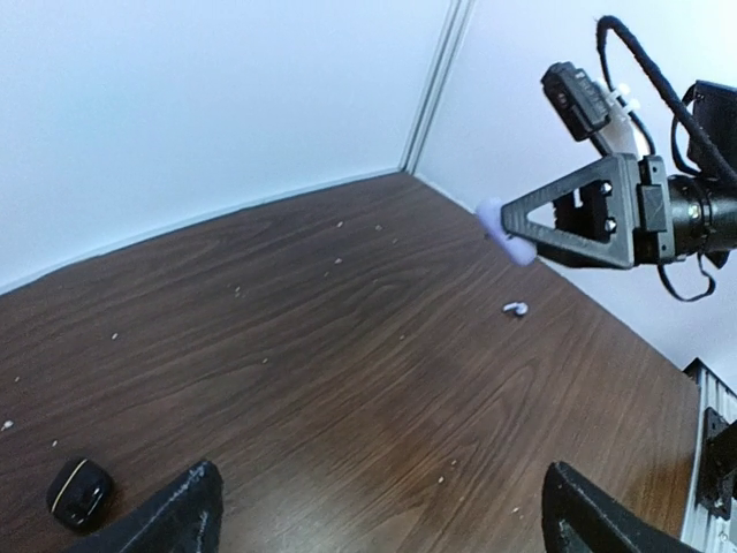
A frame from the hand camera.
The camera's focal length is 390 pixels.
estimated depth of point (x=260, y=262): 45.1 cm.
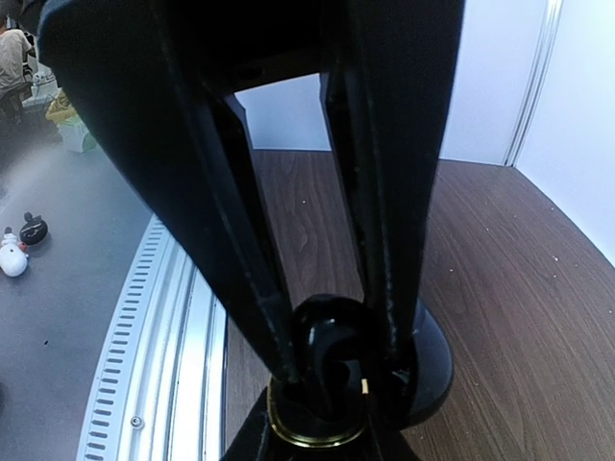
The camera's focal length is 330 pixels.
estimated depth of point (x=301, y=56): 8.0 cm.
